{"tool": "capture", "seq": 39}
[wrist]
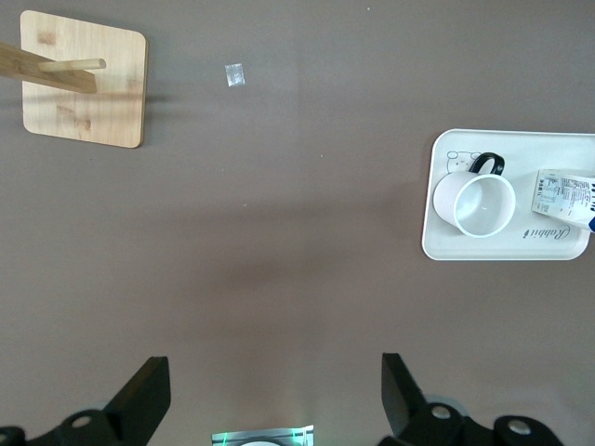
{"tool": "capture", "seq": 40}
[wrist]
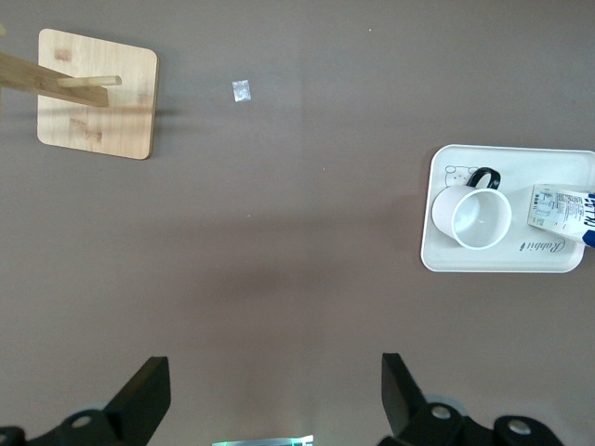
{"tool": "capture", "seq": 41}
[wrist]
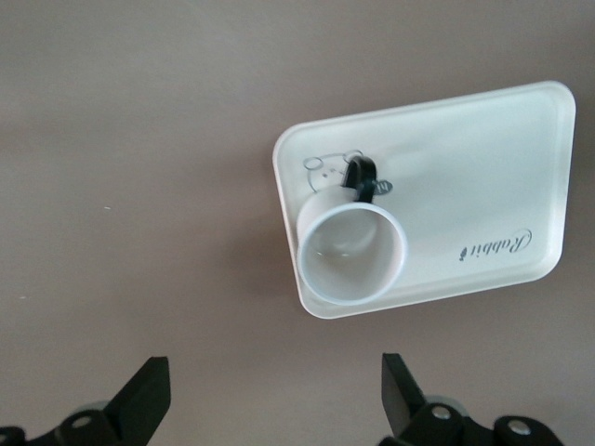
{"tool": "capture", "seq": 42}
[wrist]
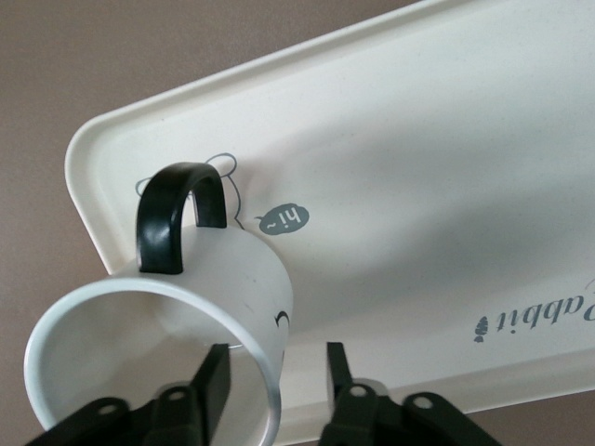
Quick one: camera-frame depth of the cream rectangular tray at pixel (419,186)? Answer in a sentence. The z-distance from the camera to the cream rectangular tray at pixel (419,186) is 18.7 centimetres.
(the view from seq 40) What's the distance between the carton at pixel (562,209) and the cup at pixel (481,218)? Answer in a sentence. The distance of the carton at pixel (562,209) from the cup at pixel (481,218) is about 11.8 centimetres.
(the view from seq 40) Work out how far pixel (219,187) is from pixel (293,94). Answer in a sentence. Pixel (293,94) lies at a distance from pixel (219,187) of about 18.5 centimetres.
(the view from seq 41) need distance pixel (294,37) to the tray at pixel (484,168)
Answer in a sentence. The segment joining pixel (294,37) and the tray at pixel (484,168) has a length of 23.6 centimetres.
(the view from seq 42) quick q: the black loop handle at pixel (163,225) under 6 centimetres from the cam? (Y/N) N
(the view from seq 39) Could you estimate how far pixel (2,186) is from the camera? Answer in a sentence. The distance from the camera to pixel (2,186) is 53.6 centimetres.
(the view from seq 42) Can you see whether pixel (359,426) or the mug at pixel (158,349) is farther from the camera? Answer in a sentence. For pixel (359,426) versus the mug at pixel (158,349), the deeper object is the mug at pixel (158,349).
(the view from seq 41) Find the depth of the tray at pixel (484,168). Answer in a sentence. The tray at pixel (484,168) has a depth from the camera of 38.0 centimetres.
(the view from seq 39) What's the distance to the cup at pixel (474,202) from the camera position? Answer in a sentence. Measured from the camera, the cup at pixel (474,202) is 60.7 centimetres away.
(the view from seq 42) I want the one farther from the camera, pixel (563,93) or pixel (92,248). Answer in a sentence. As for pixel (563,93) and pixel (92,248), the farther away is pixel (92,248).
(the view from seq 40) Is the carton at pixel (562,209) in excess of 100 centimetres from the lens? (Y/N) N
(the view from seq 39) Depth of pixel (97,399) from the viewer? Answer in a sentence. The distance between the lens and pixel (97,399) is 63.7 centimetres.
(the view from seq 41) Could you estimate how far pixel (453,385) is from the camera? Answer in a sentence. Pixel (453,385) appears at a camera distance of 47.7 centimetres.
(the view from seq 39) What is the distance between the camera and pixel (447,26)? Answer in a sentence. The distance from the camera to pixel (447,26) is 53.3 centimetres.
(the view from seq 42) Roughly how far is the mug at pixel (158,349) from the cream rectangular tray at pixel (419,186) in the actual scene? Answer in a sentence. In the real scene, the mug at pixel (158,349) and the cream rectangular tray at pixel (419,186) are separated by 16.4 centimetres, point to point.
